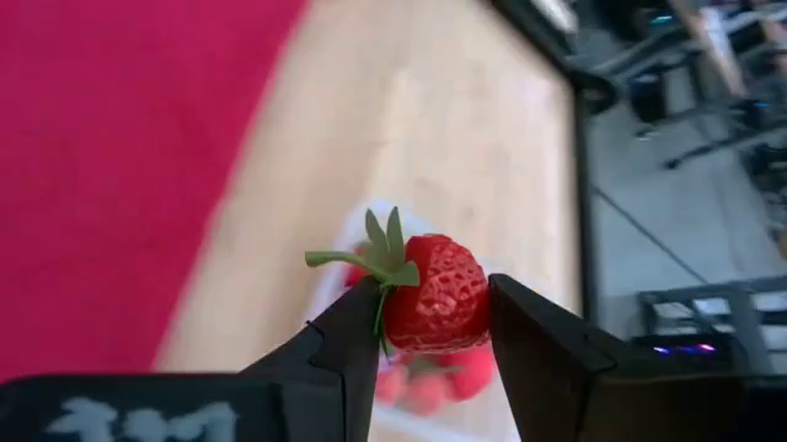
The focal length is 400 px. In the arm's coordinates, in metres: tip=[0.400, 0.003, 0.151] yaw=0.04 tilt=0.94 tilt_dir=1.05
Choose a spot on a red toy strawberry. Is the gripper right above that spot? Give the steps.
Red toy strawberry: at (438, 295)
Where the gripper would land: (433, 290)
Gap right in the image ≈ -0.009 m
Gap up in the image ≈ -0.005 m
Image right, in the arm's axes = (cos(yaw), sin(yaw)) = (cos(0.04), sin(0.04)) = (0.999, 0.040)
Image up, in the arm's axes = (-sin(yaw), cos(yaw)) = (-0.040, 0.999)
Move = gap right * image right + gap up * image up = -0.009 * (0.999, 0.040) + (-0.005) * (-0.040, 0.999) = (-0.009, -0.005) m
Goal = tip + move = (0.400, 0.003) + (-0.009, -0.005) = (0.391, -0.002) m
Distance to move = sqrt((-0.009)^2 + (-0.005)^2) = 0.010 m
Lined up (within 0.02 m)? 0.010 < 0.02, so yes
